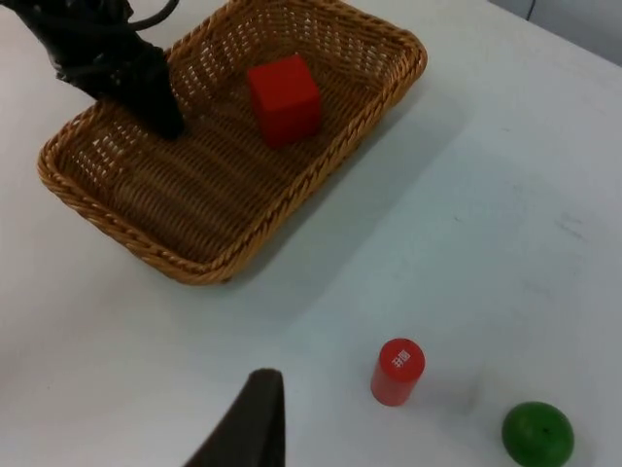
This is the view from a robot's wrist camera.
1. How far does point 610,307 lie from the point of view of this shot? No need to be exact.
45 centimeters
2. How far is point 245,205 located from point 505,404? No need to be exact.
25 centimeters
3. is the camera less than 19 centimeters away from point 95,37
No
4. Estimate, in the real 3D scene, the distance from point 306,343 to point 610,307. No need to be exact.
23 centimeters
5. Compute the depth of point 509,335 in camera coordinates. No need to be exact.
44 centimeters
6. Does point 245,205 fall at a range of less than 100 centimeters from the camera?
Yes
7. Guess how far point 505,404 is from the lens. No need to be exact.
42 centimeters
